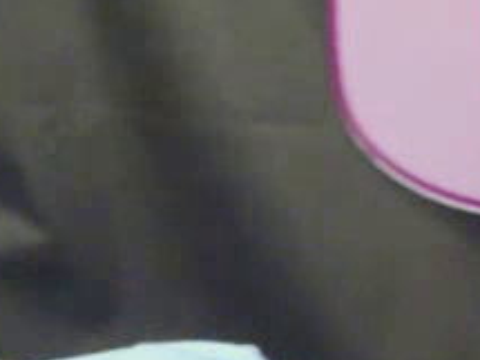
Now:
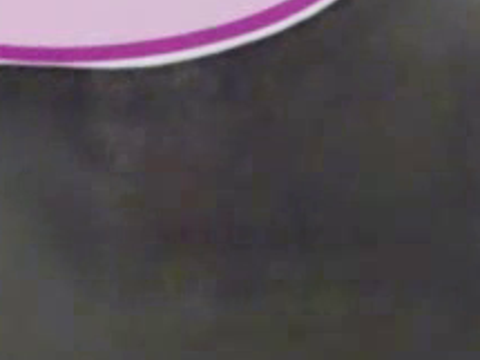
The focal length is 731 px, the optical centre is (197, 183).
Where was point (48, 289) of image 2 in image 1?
out of view
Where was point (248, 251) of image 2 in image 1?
out of view
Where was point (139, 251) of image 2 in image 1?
out of view
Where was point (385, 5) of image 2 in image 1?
out of view
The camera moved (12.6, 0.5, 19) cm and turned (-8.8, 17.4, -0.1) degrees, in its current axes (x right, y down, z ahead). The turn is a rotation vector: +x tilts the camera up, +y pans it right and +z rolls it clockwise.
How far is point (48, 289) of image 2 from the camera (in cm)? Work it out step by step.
Match in image 1: out of view, so can't triangulate
Depth by eye ≈ 26.5 cm
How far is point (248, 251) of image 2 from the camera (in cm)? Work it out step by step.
Match in image 1: out of view, so can't triangulate
Depth by eye ≈ 26.0 cm
